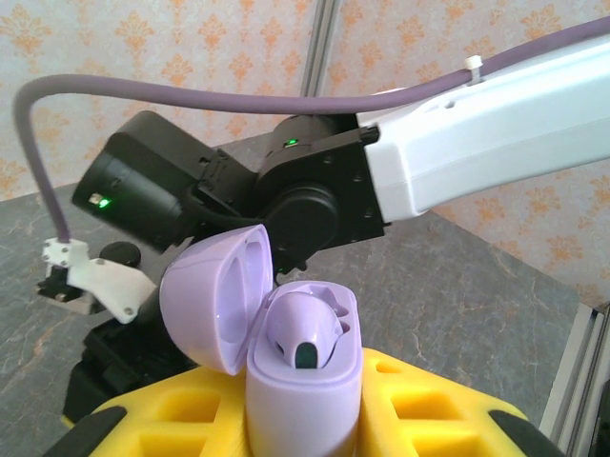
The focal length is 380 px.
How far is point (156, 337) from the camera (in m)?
0.239
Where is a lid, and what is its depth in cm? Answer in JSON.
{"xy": [214, 288], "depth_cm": 6.2}
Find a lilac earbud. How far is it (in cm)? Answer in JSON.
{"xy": [303, 326], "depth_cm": 6.0}
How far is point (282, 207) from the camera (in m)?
0.180
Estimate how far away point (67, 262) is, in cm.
24.8
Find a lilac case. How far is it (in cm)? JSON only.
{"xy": [225, 319], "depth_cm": 6.7}
